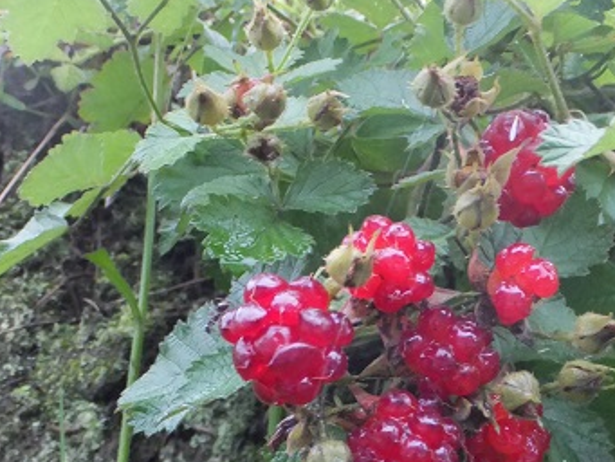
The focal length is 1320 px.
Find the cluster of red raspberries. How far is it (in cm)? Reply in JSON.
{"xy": [415, 347], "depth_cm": 16.1}
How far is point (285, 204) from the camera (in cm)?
19.4
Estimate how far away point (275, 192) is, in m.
0.194
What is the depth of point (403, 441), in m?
0.159
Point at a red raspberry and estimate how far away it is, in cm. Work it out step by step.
Pixel: (285, 338)
Endpoints: (255, 277), (316, 396)
Apparent size = sqrt((316 - 255)^2 + (396 - 277)^2) = 134 px
Actual size ≈ 1.6 cm
Distance = focal length * actual size / apparent size = 1320 * 1.6 / 134 = 15.8 cm
